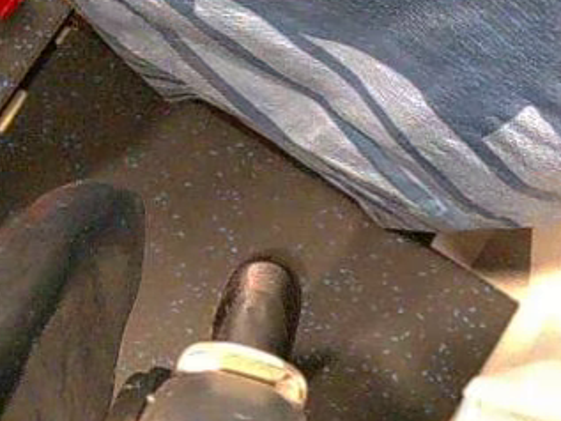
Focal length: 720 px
Operator: In three-dimensional space, how far apart are pixel x=131, y=402 and pixel x=122, y=244, in centimeters? Tell me briefly.
Robot: Looks like 23.4 cm.
Operator: In three-dimensional space, how far apart are pixel x=52, y=66 and pixel x=484, y=275, in centimeters? Tell me briefly.
Robot: Looks like 44.5 cm.
Operator: In three-dimensional space, how far apart are pixel x=85, y=248 and pixel x=119, y=124, in centimeters? Tell me briefly.
Robot: Looks like 57.7 cm.
Operator: What depth does the camera see pixel x=52, y=66 at, in centimeters? Tell me briefly.
Robot: Roughly 63.4 cm from the viewpoint.
Operator: is the camera less than 15 cm away from pixel x=122, y=244
Robot: yep
Operator: Depth of pixel x=119, y=124 from the viewer, in centimeters? Tell me briefly.
Robot: Looks like 63.6 cm.
